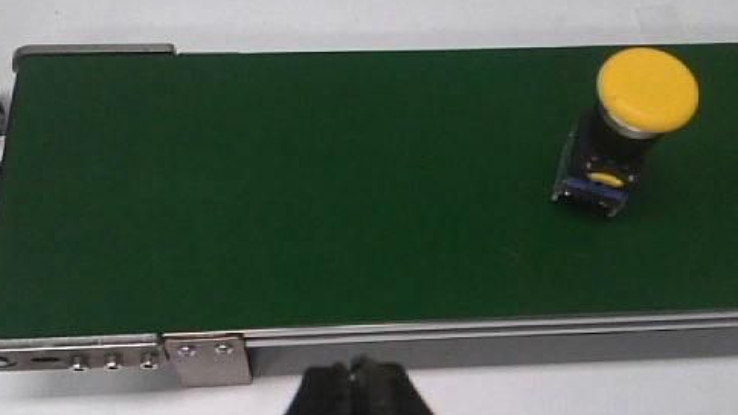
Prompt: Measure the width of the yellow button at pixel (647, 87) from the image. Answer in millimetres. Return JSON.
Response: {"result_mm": 38}

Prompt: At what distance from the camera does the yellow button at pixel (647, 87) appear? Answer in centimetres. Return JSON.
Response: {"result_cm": 29.8}

